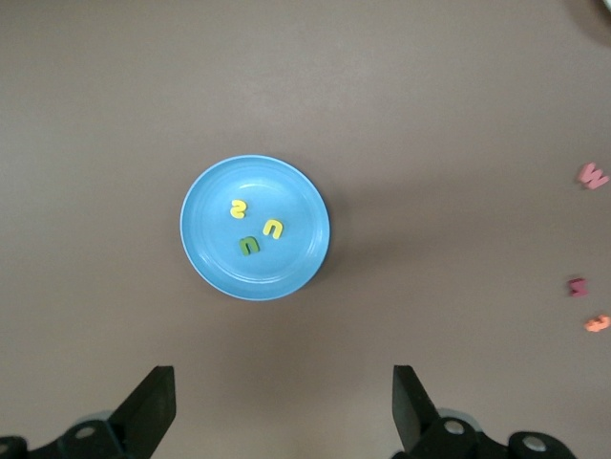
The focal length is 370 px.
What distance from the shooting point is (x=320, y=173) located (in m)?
0.491

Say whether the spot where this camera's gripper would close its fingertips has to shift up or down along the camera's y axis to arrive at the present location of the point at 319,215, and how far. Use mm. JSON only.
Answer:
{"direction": "up", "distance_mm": 86}

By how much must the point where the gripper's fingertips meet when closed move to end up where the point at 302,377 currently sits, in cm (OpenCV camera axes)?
(0.1, 15.8, 40.4)

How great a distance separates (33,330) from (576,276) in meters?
0.802

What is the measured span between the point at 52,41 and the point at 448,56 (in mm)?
490

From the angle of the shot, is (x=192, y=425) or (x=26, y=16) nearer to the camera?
(x=26, y=16)

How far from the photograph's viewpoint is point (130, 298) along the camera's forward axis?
0.541 m

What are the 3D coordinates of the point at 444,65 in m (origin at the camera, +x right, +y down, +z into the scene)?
(0.169, -0.208, 0.456)

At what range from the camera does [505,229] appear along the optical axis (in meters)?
0.505

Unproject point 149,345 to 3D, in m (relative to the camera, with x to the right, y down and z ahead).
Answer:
(-0.242, 0.170, 0.560)

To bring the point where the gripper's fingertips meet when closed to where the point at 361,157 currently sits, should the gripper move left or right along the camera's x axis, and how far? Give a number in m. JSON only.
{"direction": "right", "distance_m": 0.080}

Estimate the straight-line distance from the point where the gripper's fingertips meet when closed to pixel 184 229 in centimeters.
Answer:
36.7

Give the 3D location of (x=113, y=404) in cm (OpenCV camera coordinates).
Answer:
(-31.3, 27.4, 58.7)

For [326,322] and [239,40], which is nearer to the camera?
[239,40]

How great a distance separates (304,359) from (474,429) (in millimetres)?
478

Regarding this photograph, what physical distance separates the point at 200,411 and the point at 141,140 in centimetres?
42.2

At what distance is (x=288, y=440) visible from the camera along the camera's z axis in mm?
598

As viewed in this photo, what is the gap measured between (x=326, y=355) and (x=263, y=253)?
18.5 cm

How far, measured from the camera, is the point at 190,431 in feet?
1.958

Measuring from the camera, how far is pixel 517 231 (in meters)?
0.506

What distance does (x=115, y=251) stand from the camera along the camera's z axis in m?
0.523

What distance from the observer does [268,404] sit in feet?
1.906

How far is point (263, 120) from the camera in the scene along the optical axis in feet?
1.560

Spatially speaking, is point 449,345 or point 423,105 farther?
point 449,345

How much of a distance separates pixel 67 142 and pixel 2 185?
11.4cm
